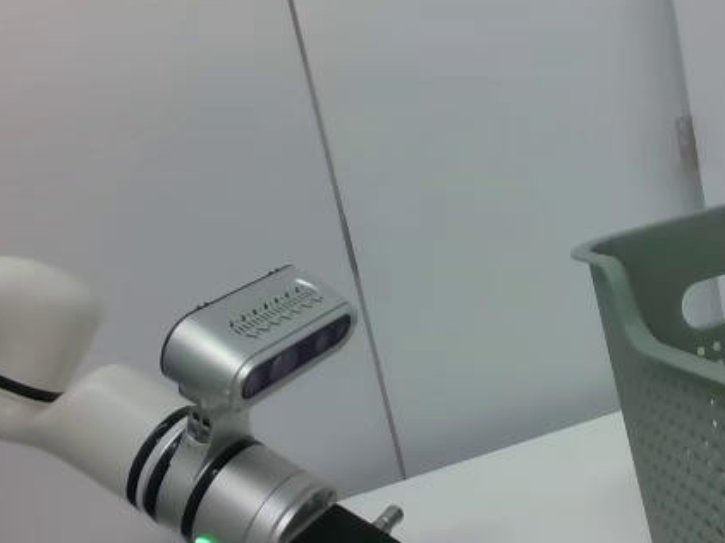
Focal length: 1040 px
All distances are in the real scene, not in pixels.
Q: Between pixel <688, 26> and pixel <548, 475>, what's the distance?
A: about 0.372 meters
Q: How far is pixel <328, 98> from me, looking through this camera?
A: about 0.828 meters
Q: How much is the distance from pixel <639, 191> to pixel <466, 262>?
A: about 0.162 meters
Q: Estimate depth: pixel <639, 191>.
A: about 0.880 meters
Q: Looking at this photo, what's the depth of pixel <550, 421>?
A: about 0.900 meters
Q: From where this photo was taken, how far away is pixel <466, 262>?
A: about 0.867 meters
Q: Are the camera and pixel <90, 234> more than 0.6 meters apart? Return a boolean.
A: true
